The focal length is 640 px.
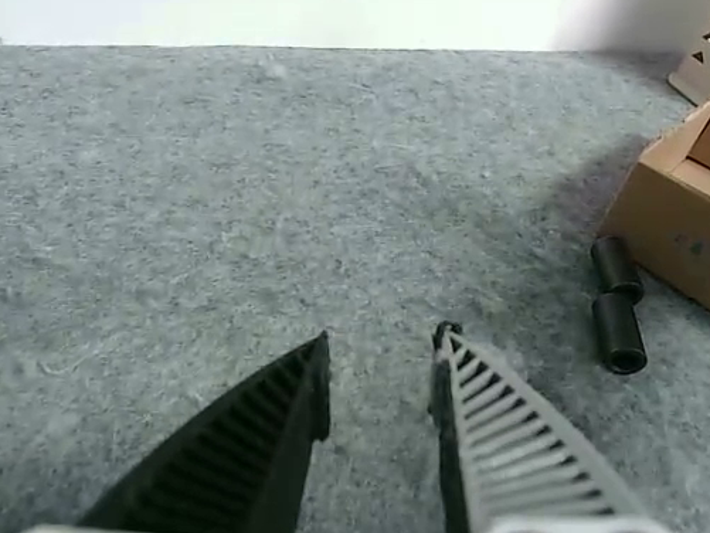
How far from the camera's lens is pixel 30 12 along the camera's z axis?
1.204ft

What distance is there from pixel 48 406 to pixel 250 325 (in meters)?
0.075

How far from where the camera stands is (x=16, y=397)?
214mm

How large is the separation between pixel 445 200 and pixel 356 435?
15.7 cm

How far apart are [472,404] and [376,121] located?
11.94 inches

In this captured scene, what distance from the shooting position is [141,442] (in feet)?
0.691

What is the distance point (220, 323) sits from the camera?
0.826 ft

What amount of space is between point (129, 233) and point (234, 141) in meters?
0.091

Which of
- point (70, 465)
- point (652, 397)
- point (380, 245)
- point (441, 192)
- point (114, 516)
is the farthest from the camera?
point (441, 192)

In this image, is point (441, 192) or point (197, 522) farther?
point (441, 192)

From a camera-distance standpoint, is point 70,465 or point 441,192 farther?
point 441,192

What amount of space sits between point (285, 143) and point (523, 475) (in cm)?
28.8

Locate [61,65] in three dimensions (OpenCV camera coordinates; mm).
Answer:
(-167, -114, 367)

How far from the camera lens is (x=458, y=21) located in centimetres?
47.5

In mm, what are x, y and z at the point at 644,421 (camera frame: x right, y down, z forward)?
(115, 62, 255)

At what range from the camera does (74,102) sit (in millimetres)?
343

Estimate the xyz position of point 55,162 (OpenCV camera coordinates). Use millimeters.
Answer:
(-141, -49, 305)

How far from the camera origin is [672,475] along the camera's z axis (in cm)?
23.8

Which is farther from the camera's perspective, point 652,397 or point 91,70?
point 91,70

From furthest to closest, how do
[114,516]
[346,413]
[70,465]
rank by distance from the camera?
[346,413]
[70,465]
[114,516]

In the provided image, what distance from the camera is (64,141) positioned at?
31.8cm

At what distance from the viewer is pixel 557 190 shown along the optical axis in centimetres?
37.0

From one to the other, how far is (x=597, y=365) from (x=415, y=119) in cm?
19.5
